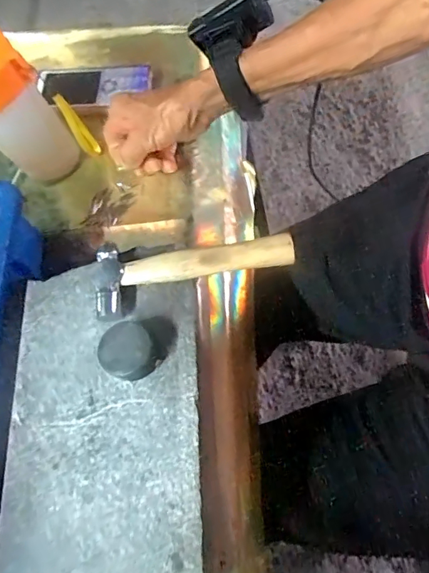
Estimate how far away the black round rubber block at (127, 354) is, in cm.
32.0
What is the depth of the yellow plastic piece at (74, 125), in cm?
44.3
